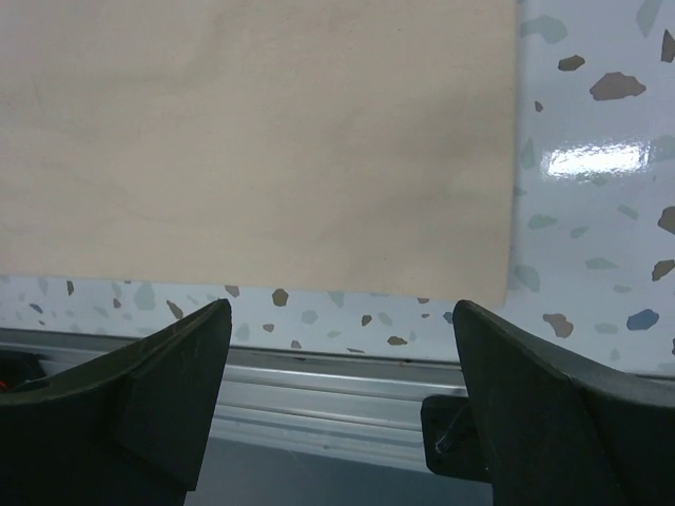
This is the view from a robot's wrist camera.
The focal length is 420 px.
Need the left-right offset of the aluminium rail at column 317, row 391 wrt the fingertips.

Left 0.02 m

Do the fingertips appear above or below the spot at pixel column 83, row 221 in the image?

Below

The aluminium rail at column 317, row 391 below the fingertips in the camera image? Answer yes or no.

Yes

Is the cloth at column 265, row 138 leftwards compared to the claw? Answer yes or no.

Yes

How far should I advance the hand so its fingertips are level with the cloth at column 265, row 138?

0.13 m

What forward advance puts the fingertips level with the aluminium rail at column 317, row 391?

0.05 m

